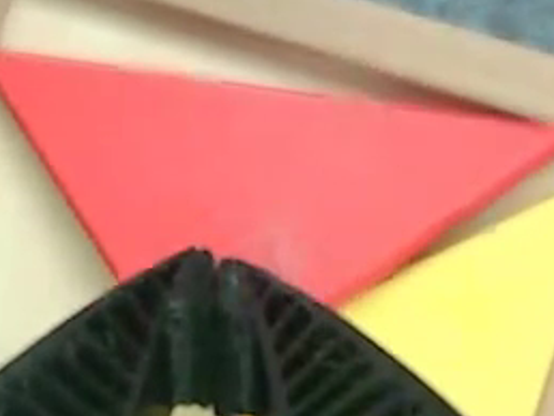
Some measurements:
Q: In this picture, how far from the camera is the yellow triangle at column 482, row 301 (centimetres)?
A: Looks like 14.6 centimetres.
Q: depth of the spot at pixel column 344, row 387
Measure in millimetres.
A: Maybe 104 millimetres.
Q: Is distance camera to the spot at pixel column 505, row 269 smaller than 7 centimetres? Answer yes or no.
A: No
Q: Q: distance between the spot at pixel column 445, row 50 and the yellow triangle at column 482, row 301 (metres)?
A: Somewhere around 0.038 metres.
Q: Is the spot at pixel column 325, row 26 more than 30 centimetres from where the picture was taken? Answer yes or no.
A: No
